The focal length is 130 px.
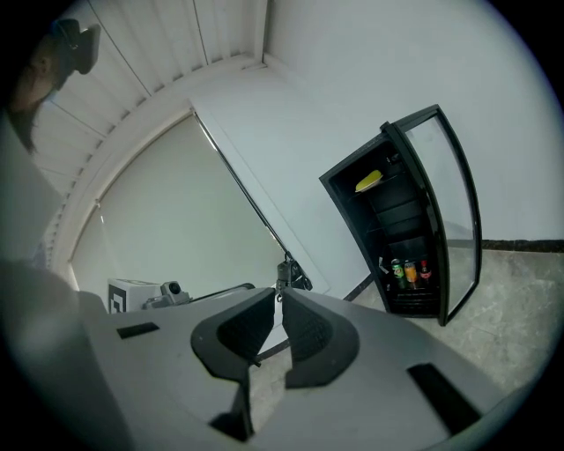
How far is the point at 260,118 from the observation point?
3.274 feet

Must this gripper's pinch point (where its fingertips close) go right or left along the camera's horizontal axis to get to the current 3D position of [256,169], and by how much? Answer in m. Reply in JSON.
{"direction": "left", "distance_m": 0.198}

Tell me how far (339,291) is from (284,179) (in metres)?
1.060

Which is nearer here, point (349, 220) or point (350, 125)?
point (349, 220)

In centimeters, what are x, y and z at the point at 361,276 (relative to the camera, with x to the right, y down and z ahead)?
(73.6, 47.5, 108.5)

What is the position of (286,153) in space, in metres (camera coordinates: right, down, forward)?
(0.037, -0.584, 1.013)

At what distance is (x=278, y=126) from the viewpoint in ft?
3.332

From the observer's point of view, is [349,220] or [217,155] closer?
[349,220]

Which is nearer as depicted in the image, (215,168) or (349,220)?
(349,220)

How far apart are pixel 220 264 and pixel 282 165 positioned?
95.8cm

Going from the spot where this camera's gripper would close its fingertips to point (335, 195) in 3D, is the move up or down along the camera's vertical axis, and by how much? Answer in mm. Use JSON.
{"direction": "up", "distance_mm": 193}

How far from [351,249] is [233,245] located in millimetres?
998

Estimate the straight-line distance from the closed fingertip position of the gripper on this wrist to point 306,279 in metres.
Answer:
0.998

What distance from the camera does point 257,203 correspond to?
0.978 metres

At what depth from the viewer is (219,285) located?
102.1cm

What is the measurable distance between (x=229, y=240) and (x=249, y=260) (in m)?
0.239

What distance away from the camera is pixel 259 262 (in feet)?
3.615

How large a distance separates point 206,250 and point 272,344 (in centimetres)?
101.4

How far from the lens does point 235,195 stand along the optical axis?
3.598ft

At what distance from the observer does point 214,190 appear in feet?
3.456

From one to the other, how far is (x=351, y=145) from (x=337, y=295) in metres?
1.357

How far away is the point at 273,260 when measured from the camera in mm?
1132

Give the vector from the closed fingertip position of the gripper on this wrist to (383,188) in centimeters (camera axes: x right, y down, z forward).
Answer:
(60.9, -26.8, 55.9)

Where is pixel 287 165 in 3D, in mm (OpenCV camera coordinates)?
(43, -479, 1010)

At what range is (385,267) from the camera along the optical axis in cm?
63.4
